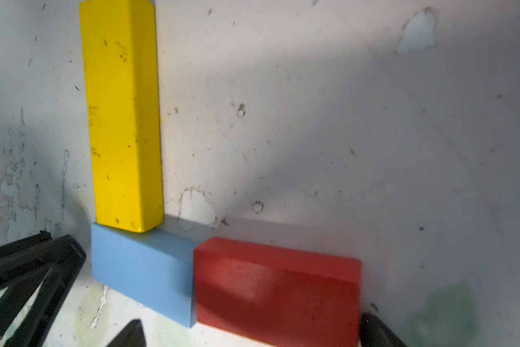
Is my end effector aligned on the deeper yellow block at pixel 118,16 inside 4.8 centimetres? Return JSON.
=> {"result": false}
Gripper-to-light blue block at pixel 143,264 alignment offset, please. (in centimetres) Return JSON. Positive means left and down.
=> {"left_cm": 4.4, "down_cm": -0.2}
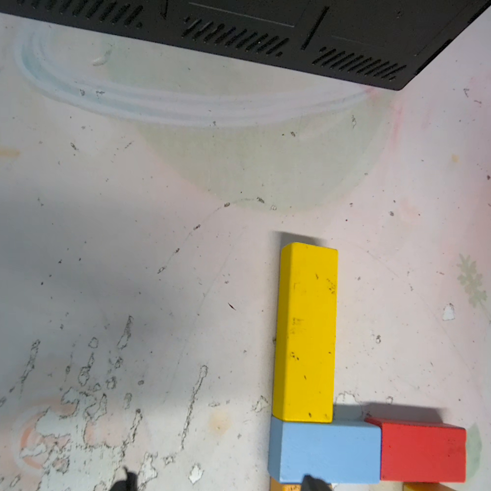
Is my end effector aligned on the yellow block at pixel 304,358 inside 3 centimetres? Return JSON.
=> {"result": false}
